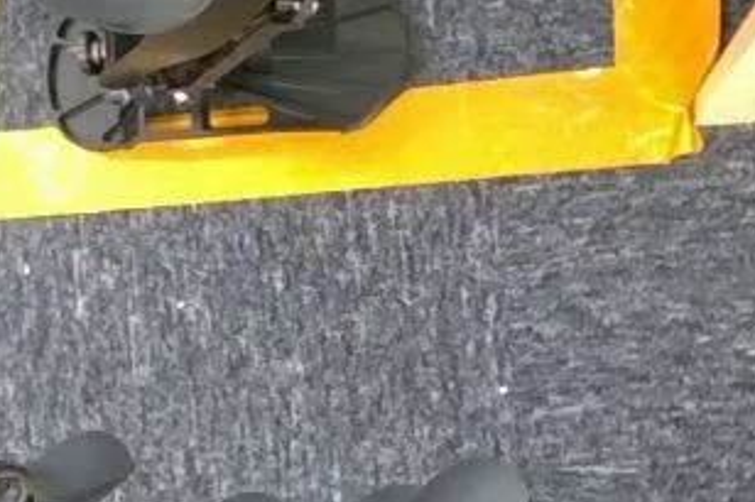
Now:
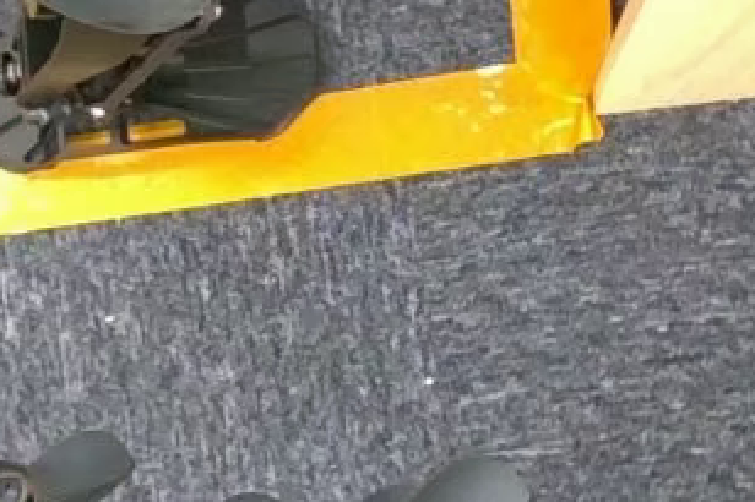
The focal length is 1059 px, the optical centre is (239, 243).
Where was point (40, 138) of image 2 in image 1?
[120, 118]
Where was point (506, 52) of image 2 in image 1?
[605, 55]
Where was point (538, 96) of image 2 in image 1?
[636, 103]
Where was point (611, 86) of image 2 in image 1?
[717, 97]
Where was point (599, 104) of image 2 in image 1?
[701, 114]
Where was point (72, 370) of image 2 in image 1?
[140, 354]
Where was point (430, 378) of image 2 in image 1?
[504, 386]
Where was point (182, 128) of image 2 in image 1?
[265, 116]
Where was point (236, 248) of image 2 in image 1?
[312, 241]
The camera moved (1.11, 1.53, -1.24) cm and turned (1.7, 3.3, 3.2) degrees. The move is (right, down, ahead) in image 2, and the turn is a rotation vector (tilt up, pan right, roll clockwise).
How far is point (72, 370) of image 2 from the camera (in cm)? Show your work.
Match in image 1: (140, 354)
Lens distortion: small
With the camera's turn undone = (140, 354) rotated by (-1.7, -3.3, -3.2) degrees = (85, 394)
Disparity in y = 394 - 370 = 24 px
Pixels from centre = 394 - 243 = 151 px
Depth = (focal length * move down - pixels from centre * move ahead) / disparity = (1059 * 1.53 - 151 * (-1.24)) / 24 = (1620.27 - (-187.24)) / 24 = 1807.51 / 24 = 75.3 cm
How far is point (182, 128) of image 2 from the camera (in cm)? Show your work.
Match in image 1: (265, 116)
Lens distortion: small
With the camera's turn undone = (265, 116) rotated by (-1.7, -3.3, -3.2) degrees = (198, 148)
Disparity in y = 148 - 128 = 20 px
Pixels from centre = 148 - 243 = -95 px
Depth = (focal length * move down - pixels from centre * move ahead) / disparity = (1059 * 1.53 - (-95) * (-1.24)) / 20 = (1620.27 - 117.8) / 20 = 1502.47 / 20 = 75.1 cm
